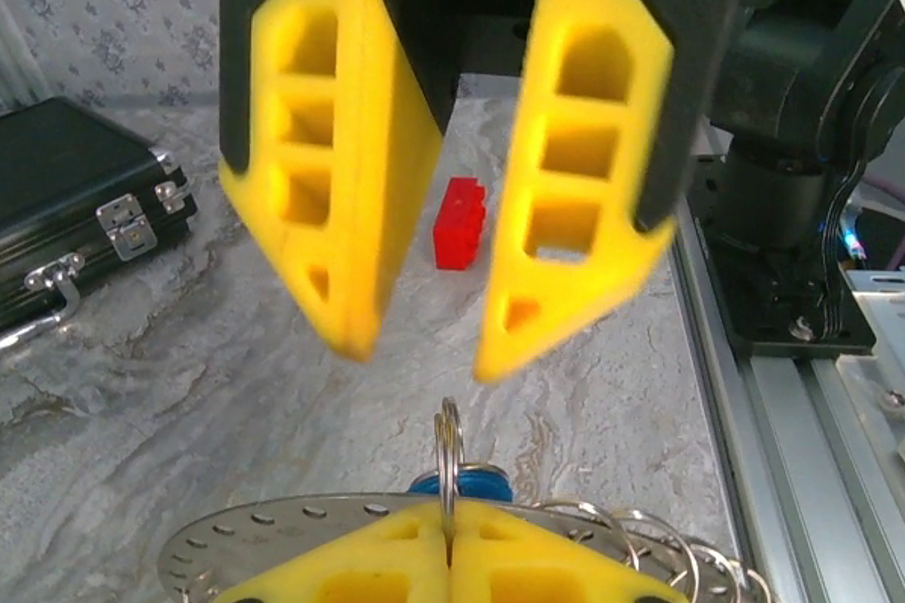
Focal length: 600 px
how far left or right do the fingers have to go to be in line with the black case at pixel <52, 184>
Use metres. 0.253 metres left.
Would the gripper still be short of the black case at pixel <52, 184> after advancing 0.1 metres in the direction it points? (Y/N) Y.
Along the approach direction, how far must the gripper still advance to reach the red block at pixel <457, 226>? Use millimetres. About 289 millimetres.
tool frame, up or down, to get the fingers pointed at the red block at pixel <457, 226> Down.
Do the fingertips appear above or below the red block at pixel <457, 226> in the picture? Below.
